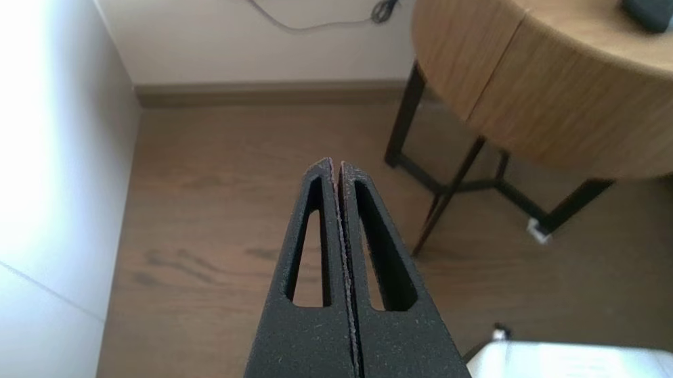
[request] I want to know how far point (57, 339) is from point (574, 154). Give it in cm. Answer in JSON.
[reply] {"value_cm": 74.5}
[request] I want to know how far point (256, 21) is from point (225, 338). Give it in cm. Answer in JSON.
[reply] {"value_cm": 61.3}
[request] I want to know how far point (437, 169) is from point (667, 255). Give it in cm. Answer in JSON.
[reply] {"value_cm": 48.2}
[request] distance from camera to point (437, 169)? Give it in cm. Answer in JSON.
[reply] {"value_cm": 102.0}
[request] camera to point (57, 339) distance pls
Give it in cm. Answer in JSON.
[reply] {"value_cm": 64.1}
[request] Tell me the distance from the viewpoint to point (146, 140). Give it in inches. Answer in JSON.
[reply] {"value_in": 39.3}
